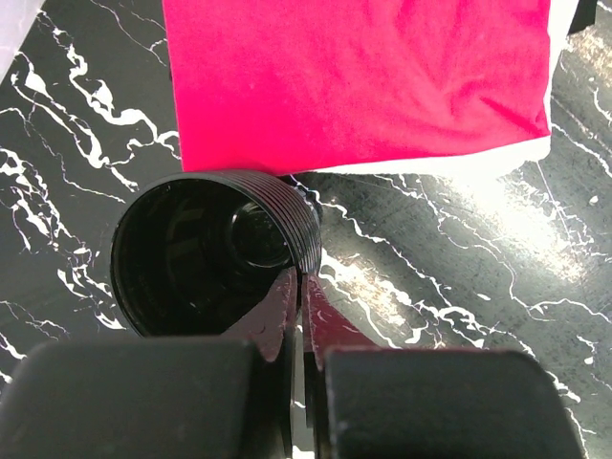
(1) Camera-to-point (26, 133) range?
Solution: 32 cm
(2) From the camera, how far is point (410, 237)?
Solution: 29 cm
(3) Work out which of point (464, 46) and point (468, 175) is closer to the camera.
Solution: point (464, 46)
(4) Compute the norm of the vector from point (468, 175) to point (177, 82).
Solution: 20 cm
